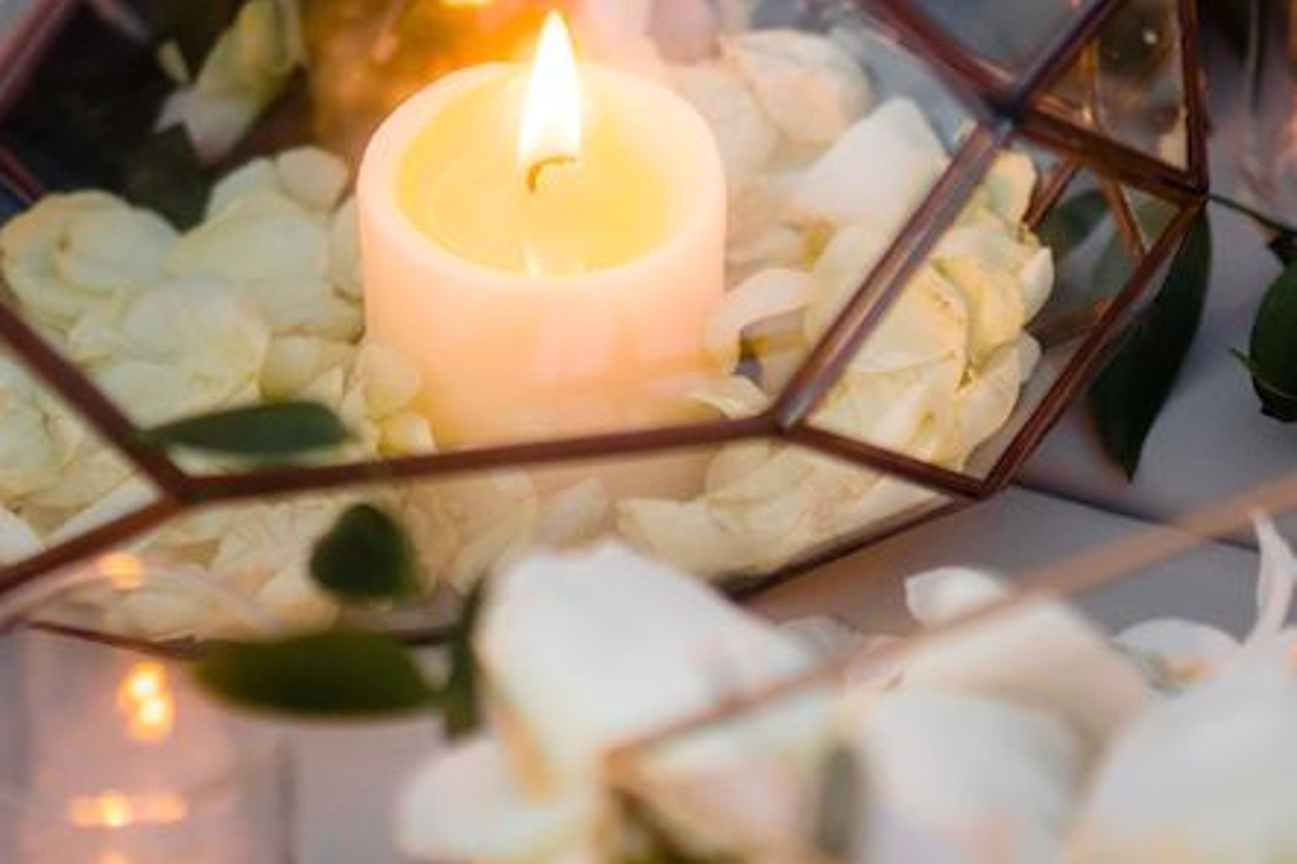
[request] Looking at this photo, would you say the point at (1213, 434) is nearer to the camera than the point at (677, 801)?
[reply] nope
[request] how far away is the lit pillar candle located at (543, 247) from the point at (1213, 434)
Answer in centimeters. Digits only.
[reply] 13.8
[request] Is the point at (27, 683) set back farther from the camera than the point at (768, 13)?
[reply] nope
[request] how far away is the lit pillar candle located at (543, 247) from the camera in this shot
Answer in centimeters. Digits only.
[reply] 74.5
